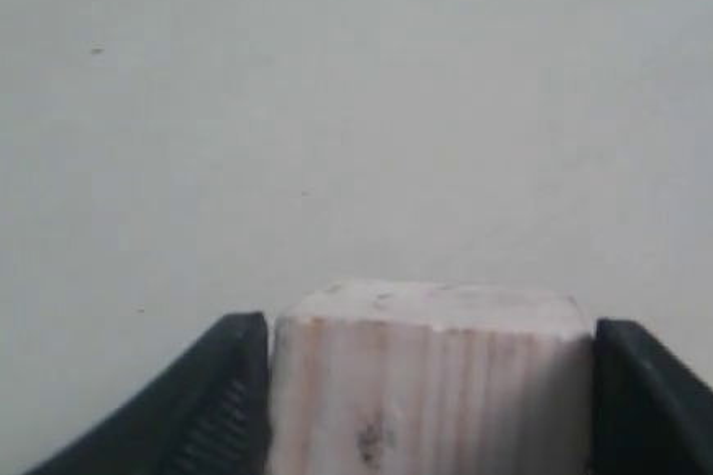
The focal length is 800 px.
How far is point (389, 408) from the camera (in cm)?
11.6
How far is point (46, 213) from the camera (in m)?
0.21
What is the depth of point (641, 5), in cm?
18.5
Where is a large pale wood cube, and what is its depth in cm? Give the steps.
Location: (430, 403)
Edges: (275, 435), (588, 440)
Span in the image = sqrt((588 - 275)^2 + (440 - 435)^2) = 313 px
Real span: about 4.5 cm
Distance from the camera = focal length * real span / span in the image = 800 * 4.5 / 313 = 11.5 cm
